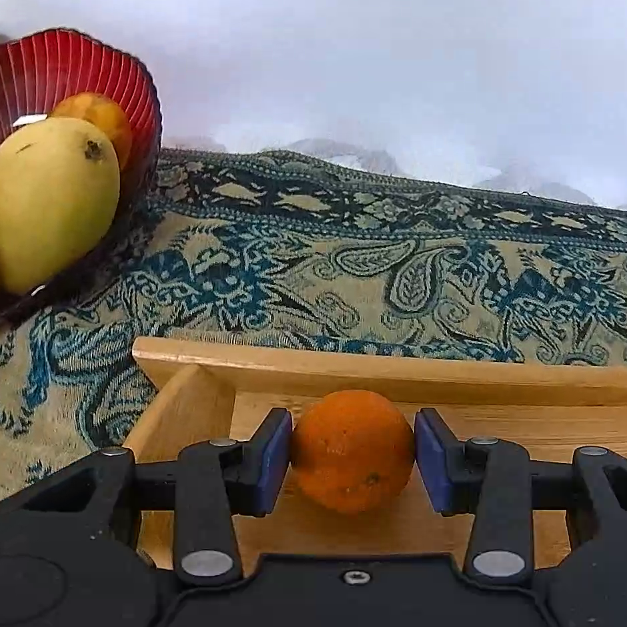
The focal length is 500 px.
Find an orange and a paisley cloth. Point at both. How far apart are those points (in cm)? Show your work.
Orange: pixel (352, 443), depth ~ 13.4 cm
Paisley cloth: pixel (289, 250), depth ~ 28.6 cm
Offset across the image ~ 7.8 cm
Depth offset = 28.6 - 13.4 = 15.2 cm
Straight-line distance = sqrt(offset across the image**2 + depth offset**2) = sqrt(7.8**2 + 15.2**2) = 17.1 cm
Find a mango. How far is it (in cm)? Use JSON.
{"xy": [52, 181], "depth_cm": 19.3}
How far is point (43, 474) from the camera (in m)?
0.159
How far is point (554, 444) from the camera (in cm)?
19.7
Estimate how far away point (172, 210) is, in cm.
31.2
